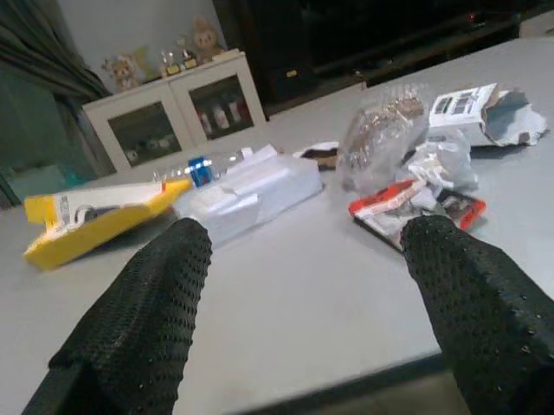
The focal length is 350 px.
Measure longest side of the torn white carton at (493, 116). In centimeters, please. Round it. approx. 10 centimeters
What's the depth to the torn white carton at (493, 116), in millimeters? approx. 337 millimeters
